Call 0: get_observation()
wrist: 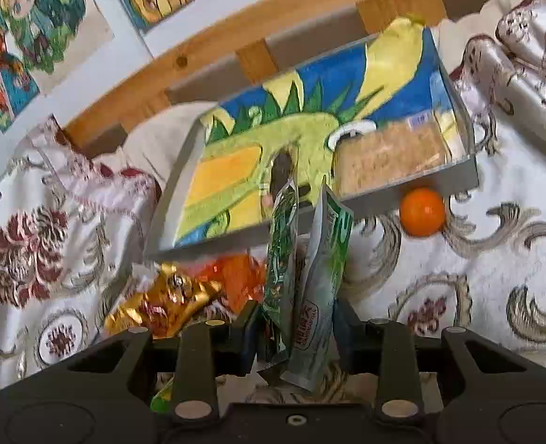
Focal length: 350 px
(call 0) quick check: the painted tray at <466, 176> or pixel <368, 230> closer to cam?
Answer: The painted tray at <466, 176>.
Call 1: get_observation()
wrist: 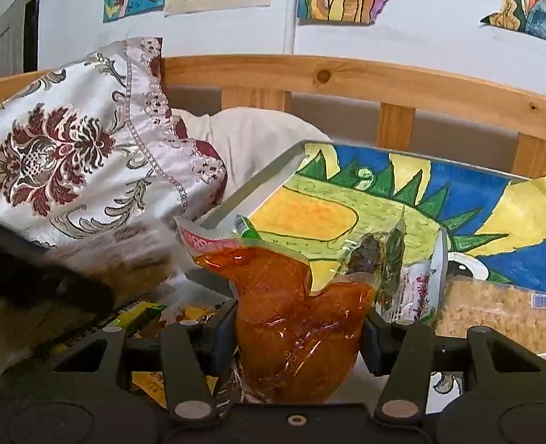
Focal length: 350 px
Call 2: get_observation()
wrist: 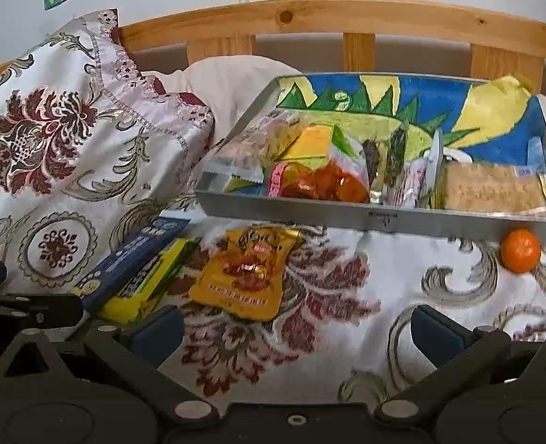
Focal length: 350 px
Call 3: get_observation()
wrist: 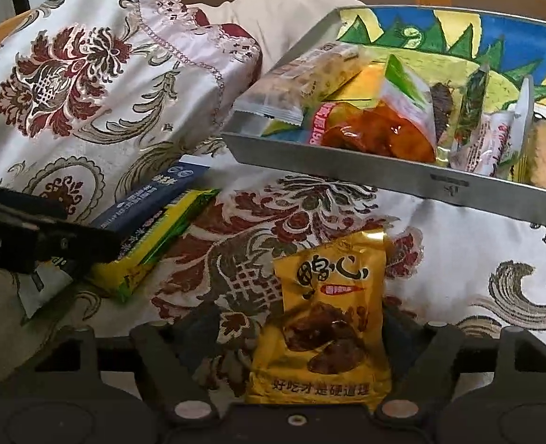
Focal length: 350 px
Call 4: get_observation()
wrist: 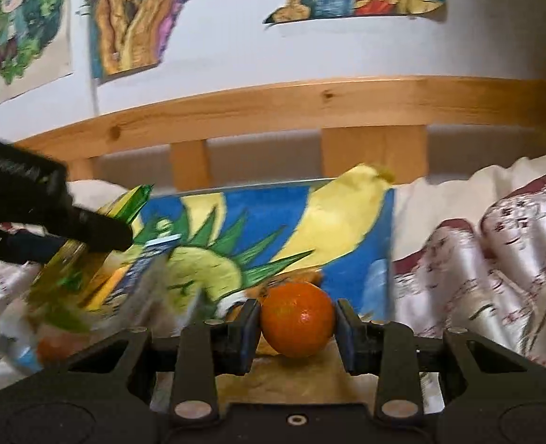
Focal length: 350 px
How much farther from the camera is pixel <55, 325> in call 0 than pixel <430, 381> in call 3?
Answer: 281 millimetres.
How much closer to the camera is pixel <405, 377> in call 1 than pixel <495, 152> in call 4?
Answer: 285 millimetres.
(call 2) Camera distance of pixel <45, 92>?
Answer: Roughly 388 millimetres.
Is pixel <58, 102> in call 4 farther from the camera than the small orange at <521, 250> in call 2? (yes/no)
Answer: Yes.
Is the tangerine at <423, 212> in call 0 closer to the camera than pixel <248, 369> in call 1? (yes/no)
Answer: No.
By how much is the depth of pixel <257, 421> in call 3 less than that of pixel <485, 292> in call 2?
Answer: 159 millimetres.
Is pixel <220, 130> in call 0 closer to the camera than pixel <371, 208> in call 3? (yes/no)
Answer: No.
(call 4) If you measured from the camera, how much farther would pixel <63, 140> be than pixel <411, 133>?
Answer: Roughly 105 millimetres.
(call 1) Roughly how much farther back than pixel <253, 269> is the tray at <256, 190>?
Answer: Roughly 280 millimetres.
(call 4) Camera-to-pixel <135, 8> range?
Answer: Roughly 434 millimetres.
